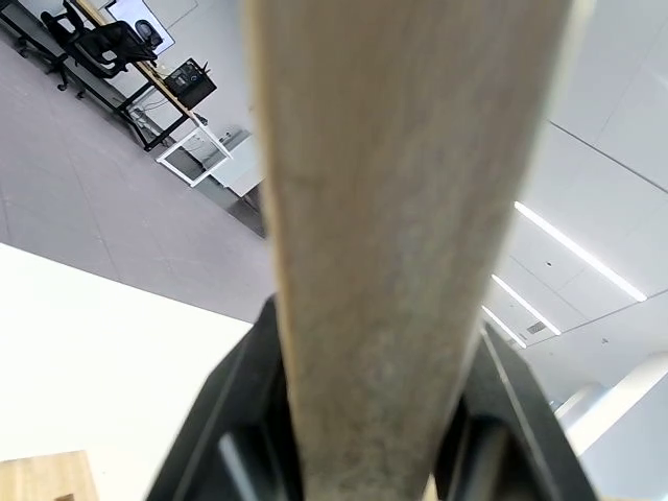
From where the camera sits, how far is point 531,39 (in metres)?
0.036

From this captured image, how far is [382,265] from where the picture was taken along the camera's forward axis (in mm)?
48

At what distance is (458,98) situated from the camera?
0.038 m

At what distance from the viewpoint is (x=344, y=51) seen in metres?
0.037

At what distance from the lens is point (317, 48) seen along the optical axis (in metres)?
0.037

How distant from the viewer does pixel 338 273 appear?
0.048 meters

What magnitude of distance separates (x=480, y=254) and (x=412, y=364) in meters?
0.023

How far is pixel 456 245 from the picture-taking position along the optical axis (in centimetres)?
4.6

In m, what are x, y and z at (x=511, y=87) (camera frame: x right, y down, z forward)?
(0.020, -0.022, 0.038)

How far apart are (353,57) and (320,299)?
33 millimetres

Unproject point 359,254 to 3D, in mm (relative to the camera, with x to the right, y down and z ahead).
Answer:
(2, -2, 47)

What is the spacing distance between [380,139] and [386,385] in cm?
4.1

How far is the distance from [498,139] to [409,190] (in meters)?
0.012

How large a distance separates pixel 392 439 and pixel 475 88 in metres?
0.058

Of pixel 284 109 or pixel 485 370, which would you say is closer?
pixel 284 109

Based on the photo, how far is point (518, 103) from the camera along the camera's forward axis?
0.039m

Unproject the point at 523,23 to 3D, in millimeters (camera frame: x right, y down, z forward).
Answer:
(20, -28, 35)

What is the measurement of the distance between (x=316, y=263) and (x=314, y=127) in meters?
0.019

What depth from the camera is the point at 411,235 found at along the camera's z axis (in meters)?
0.046

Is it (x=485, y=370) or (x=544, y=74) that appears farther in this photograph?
(x=485, y=370)

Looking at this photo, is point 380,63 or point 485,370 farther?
point 485,370
